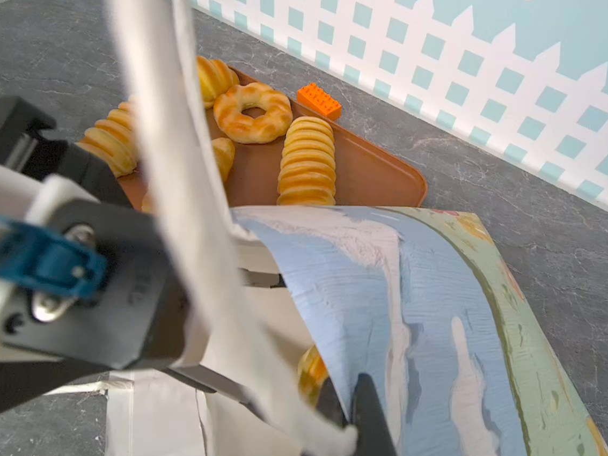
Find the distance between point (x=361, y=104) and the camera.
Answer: 21.7 inches
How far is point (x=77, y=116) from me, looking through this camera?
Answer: 19.7 inches
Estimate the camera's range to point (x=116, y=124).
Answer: 17.1 inches
